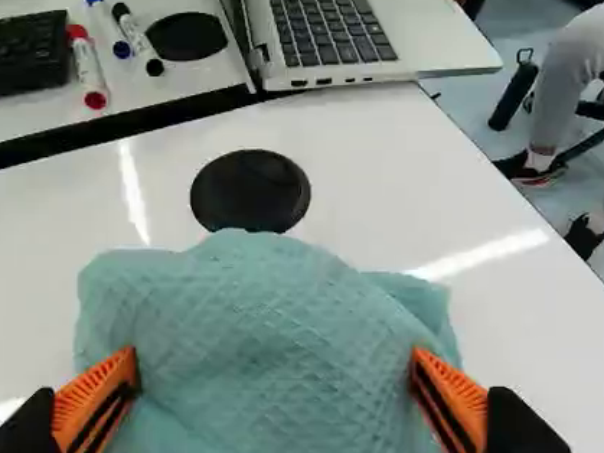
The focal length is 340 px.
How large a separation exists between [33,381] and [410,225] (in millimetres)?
258

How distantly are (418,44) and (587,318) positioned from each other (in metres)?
0.276

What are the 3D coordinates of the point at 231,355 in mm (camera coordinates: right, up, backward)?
(-26, -46, -118)

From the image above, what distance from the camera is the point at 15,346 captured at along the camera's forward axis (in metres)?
0.181

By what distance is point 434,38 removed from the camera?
1.224 feet

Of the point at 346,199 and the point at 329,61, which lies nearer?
the point at 346,199

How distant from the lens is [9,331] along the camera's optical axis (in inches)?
7.32

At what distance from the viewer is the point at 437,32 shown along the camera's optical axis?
0.379 meters

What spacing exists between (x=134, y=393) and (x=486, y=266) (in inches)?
8.86

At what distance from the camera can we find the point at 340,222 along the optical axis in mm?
254

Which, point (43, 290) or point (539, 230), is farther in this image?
point (539, 230)

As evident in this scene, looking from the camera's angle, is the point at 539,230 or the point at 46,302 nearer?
the point at 46,302

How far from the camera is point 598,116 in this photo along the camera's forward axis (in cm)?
148.3

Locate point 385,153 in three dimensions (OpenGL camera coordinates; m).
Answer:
(0.066, 0.057, -0.299)

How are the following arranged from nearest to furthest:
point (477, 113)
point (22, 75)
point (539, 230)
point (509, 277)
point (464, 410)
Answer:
1. point (464, 410)
2. point (509, 277)
3. point (539, 230)
4. point (22, 75)
5. point (477, 113)

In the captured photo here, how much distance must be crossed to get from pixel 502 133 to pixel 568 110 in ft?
1.322

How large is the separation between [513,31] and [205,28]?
222.0cm

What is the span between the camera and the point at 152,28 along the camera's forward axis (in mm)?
379

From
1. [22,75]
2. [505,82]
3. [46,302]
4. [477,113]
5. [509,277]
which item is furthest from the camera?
[505,82]

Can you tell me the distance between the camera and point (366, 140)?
1.006 ft

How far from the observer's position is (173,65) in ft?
1.135

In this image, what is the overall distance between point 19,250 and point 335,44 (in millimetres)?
320

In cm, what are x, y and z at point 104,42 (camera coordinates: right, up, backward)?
(-20.1, 18.5, -36.3)
